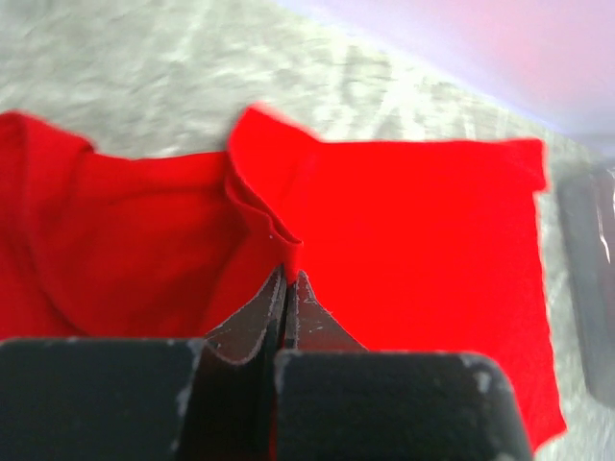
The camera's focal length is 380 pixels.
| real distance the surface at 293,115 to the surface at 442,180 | 18 cm |
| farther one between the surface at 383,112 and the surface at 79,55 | the surface at 383,112 |
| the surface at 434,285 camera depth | 37 cm |
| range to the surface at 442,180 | 37 cm |
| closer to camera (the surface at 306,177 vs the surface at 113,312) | the surface at 113,312 |
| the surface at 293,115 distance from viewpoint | 27 cm |
